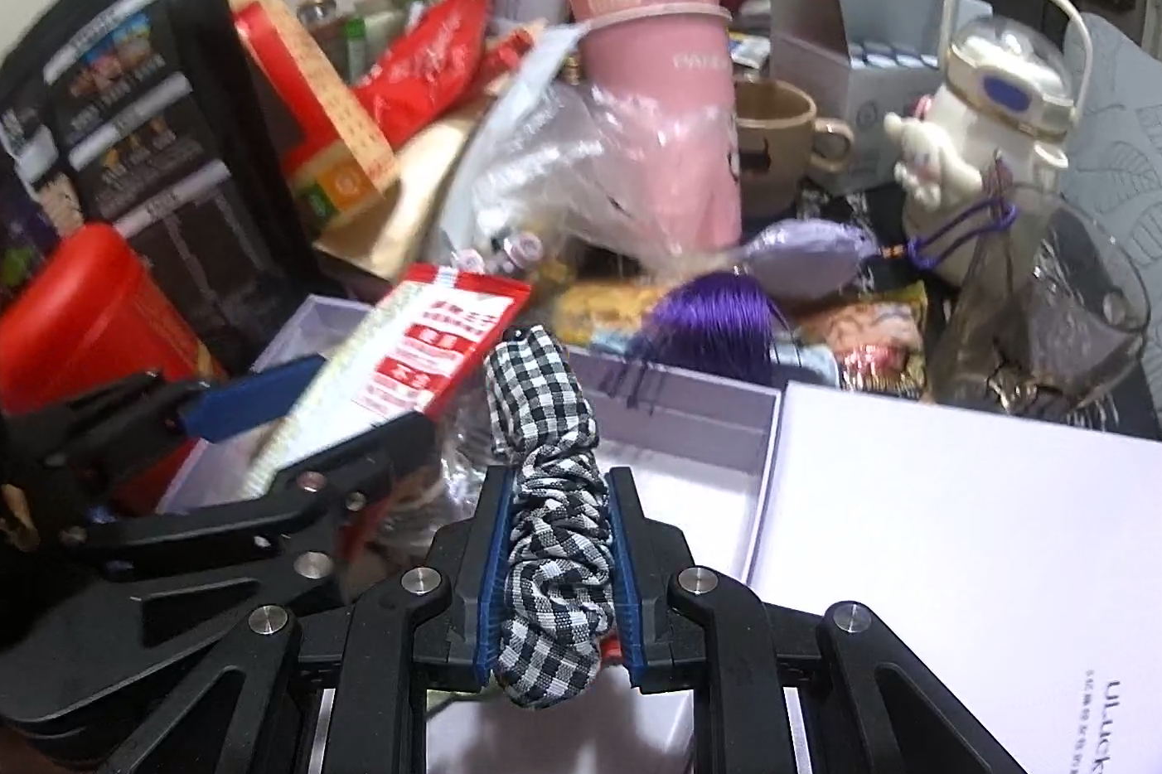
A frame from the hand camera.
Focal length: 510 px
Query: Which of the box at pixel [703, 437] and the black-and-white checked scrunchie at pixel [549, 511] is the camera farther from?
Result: Of the two, the box at pixel [703, 437] and the black-and-white checked scrunchie at pixel [549, 511], the farther is the box.
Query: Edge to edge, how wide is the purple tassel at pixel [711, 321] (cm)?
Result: A gripper closing on the purple tassel at pixel [711, 321] needs an opening of about 4.4 cm.
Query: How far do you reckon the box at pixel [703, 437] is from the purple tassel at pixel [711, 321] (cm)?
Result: The box at pixel [703, 437] and the purple tassel at pixel [711, 321] sit about 4.6 cm from each other.
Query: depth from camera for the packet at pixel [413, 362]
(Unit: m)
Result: The packet at pixel [413, 362] appears at a camera distance of 0.163 m.
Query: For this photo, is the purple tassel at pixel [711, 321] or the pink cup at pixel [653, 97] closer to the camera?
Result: Looking at the purple tassel at pixel [711, 321] and the pink cup at pixel [653, 97], what sits nearer the lens is the purple tassel.
